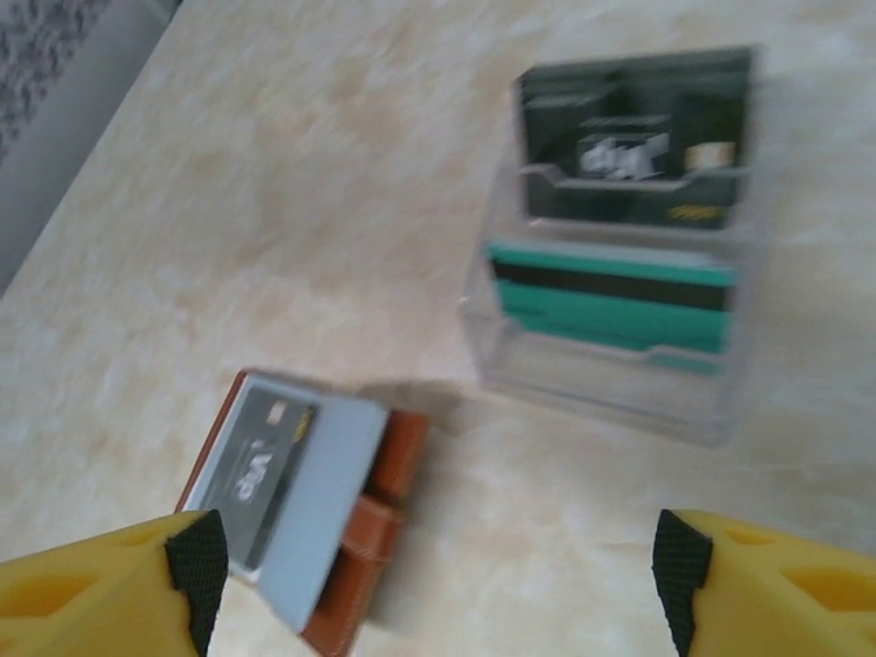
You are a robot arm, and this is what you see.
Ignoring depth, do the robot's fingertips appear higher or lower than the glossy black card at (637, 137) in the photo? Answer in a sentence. In the photo, the robot's fingertips appear lower than the glossy black card at (637, 137).
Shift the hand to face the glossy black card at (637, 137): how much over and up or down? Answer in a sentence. Getting the TCP in line with the glossy black card at (637, 137) takes 7.7 centimetres right and 5.1 centimetres up.
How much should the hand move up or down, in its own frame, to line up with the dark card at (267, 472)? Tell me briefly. The gripper should go 11.2 centimetres down.
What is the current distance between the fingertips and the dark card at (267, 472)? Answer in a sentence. The straight-line distance between the gripper tips and the dark card at (267, 472) is 20.7 centimetres.
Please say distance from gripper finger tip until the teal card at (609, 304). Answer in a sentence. The separation between the fingertips and the teal card at (609, 304) measures 13.9 centimetres.
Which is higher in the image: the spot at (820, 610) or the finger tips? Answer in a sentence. In the image, the finger tips appear higher than the spot at (820, 610).
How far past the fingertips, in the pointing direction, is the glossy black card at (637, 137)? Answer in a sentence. Along where the gripper points, the separation between its tips and the glossy black card at (637, 137) is 15.0 centimetres.
